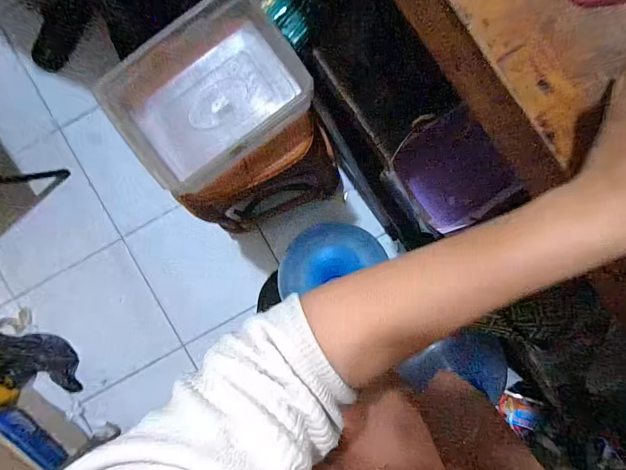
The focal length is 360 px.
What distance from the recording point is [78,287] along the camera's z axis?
127.2 cm

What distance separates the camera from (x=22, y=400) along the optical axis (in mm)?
1250

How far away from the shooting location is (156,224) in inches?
48.52

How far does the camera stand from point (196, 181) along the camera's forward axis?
1.967 ft

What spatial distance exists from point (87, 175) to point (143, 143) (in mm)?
798

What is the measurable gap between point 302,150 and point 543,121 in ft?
1.413

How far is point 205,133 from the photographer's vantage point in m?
0.607

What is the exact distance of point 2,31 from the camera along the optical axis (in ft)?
3.775

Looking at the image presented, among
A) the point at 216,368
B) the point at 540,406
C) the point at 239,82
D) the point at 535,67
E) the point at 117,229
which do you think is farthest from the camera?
the point at 117,229

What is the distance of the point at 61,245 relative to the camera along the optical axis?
1.294m

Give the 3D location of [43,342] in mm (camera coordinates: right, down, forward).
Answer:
(-857, 346, 1192)

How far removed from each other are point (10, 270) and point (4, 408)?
0.455 meters

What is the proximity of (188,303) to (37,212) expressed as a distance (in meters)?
0.575

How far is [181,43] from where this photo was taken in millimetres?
597

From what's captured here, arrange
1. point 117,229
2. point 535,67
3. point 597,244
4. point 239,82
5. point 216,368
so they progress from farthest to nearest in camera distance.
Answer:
1. point 117,229
2. point 239,82
3. point 535,67
4. point 216,368
5. point 597,244

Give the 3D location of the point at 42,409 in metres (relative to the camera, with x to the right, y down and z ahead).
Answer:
(-0.929, 0.605, 1.284)

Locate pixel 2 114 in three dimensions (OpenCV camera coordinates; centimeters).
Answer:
(-96.1, -37.5, 118.2)

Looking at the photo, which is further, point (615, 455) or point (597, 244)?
point (615, 455)

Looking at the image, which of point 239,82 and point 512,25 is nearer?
point 512,25

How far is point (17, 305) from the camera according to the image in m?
1.247

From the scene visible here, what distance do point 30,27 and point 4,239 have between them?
67.5 cm

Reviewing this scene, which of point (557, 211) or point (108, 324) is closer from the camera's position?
point (557, 211)

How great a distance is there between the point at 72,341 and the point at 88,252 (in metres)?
0.300
